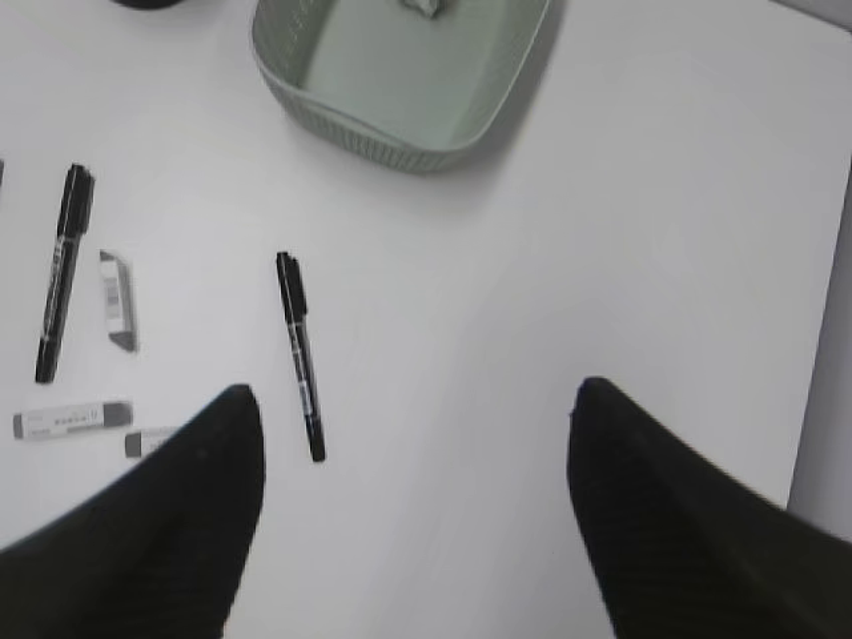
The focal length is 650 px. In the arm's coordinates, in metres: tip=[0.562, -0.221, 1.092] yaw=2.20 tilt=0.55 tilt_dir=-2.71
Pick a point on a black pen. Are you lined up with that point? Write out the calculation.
Black pen: at (294, 300)
Spot straight below the gripper: (358, 386)
Error right in the picture ≈ -0.040 m
Error up in the picture ≈ 0.055 m
Picture right, in the arm's axes = (cos(yaw), sin(yaw)) = (cos(2.20), sin(2.20)) = (-0.589, 0.808)
Picture up, in the arm's axes = (-sin(yaw), cos(yaw)) = (-0.808, -0.589)
Move = error right × picture right + error up × picture up = -0.040 × (-0.589, 0.808) + 0.055 × (-0.808, -0.589) = (-0.021, -0.065) m
Goal = tip + move = (0.562, -0.221) + (-0.021, -0.065) = (0.541, -0.286) m
Length of the move = √((-0.021)² + (-0.065)²) = 0.068 m
Lined up (within 0.02 m)? 0.068 ≥ 0.02, so no
